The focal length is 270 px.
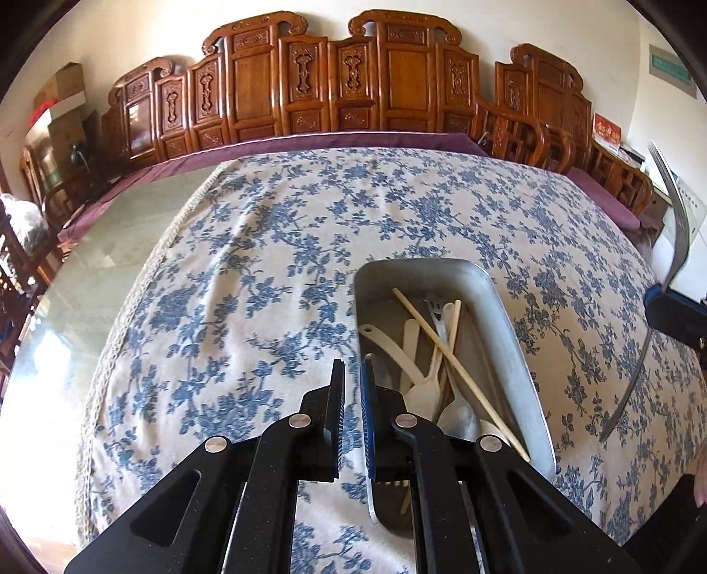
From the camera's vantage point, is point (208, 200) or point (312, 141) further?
point (312, 141)

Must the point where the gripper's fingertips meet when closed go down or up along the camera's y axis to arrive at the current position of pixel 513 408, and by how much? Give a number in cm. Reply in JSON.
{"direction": "down", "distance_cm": 5.1}

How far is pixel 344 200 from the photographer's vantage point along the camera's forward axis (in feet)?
1.311

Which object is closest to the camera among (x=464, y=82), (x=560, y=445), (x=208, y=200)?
(x=560, y=445)

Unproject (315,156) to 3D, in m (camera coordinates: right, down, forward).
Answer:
(-0.083, -0.319, 0.538)

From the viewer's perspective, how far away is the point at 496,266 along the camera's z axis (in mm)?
309

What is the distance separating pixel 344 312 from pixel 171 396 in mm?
191

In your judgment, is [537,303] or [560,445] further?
[537,303]

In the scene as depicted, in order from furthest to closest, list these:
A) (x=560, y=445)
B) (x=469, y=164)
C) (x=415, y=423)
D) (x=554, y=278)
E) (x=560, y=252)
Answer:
(x=469, y=164) > (x=560, y=252) > (x=554, y=278) > (x=560, y=445) > (x=415, y=423)

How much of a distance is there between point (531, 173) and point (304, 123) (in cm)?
97.1

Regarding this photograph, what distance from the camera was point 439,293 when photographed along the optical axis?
26.4 centimetres

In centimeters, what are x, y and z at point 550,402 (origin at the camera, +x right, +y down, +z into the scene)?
(18.6, 9.6, 19.3)

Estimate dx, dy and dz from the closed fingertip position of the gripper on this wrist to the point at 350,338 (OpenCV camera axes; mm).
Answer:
(-2, 0, 115)

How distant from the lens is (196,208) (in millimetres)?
415

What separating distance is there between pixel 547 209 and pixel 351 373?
19.82 inches

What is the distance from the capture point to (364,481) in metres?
0.164

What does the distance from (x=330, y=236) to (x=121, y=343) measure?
301 mm

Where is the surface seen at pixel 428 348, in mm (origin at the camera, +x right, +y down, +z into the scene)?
(67, 42, 233)

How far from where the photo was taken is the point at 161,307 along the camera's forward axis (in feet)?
0.884

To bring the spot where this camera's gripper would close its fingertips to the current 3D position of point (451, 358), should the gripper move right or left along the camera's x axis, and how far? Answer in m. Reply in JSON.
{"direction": "right", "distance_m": 0.081}

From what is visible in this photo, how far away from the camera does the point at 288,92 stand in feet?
3.070

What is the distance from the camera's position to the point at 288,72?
876 millimetres

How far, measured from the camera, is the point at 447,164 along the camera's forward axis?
0.522 metres

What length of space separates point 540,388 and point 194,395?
0.319 meters

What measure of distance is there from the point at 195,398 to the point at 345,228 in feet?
0.884

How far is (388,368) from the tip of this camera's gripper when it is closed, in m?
0.090

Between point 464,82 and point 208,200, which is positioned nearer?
point 208,200
